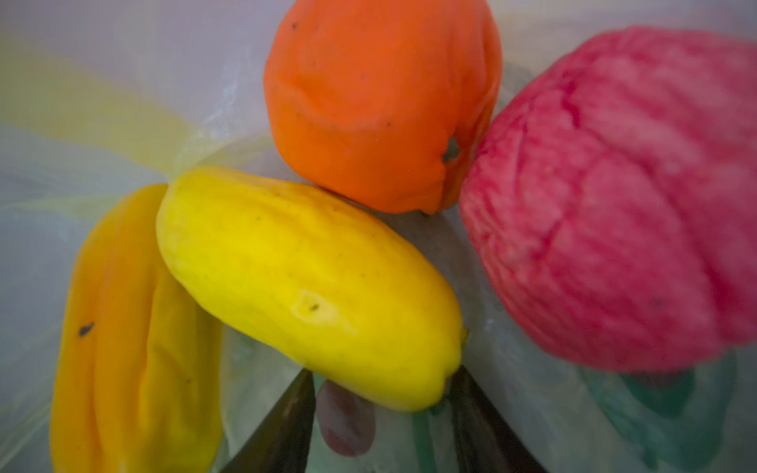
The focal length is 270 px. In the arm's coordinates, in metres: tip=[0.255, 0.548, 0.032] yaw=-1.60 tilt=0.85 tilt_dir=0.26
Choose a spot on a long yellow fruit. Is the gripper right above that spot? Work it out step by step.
Long yellow fruit: at (312, 286)
Where the gripper would land: (386, 376)
Gap right in the image ≈ -0.006 m
Gap up in the image ≈ 0.027 m
Image right, in the arm's axes = (cos(yaw), sin(yaw)) = (cos(-1.60), sin(-1.60)) = (-0.029, -1.000)
Image up, in the arm's axes = (-sin(yaw), cos(yaw)) = (1.000, -0.029)
Move = gap right * image right + gap up * image up = -0.006 * (-0.029, -1.000) + 0.027 * (1.000, -0.029) = (0.027, 0.005) m
Goal = tip + move = (0.255, 0.548) + (0.027, 0.005) = (0.282, 0.553) m
Distance to move = sqrt(0.027^2 + 0.005^2) = 0.027 m
Lined up (within 0.02 m)? 0.027 >= 0.02, so no
